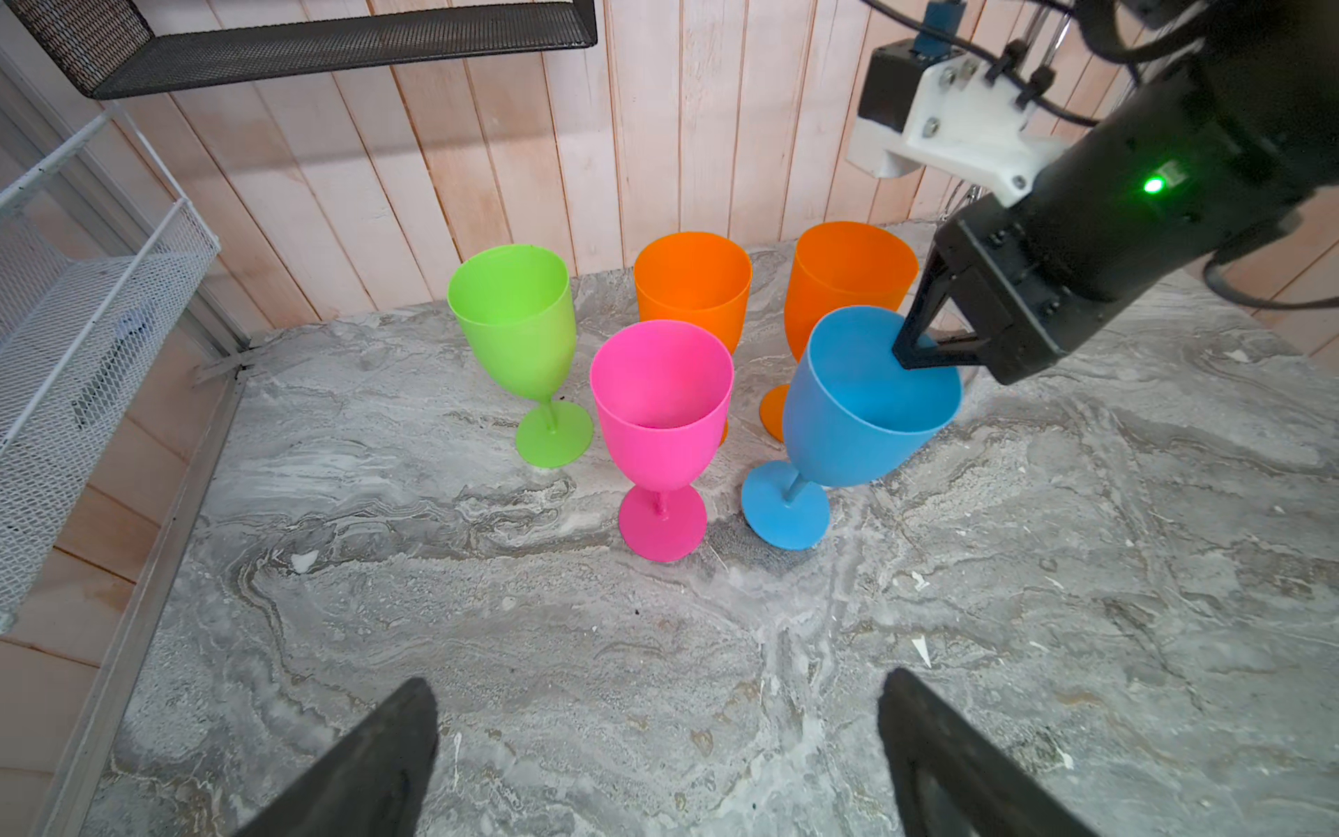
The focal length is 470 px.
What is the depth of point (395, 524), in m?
0.405
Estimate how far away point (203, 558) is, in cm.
39.1
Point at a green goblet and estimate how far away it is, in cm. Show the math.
Location: (509, 294)
Edges: (490, 249), (585, 450)
Size in pixels = sqrt((585 - 490)^2 + (450 - 249)^2) = 222 px
Physical size: about 18.3 cm
Distance from the camera = focal length * physical size / size in pixels = 470 * 18.3 / 222 = 38.7 cm
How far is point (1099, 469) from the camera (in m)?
0.419
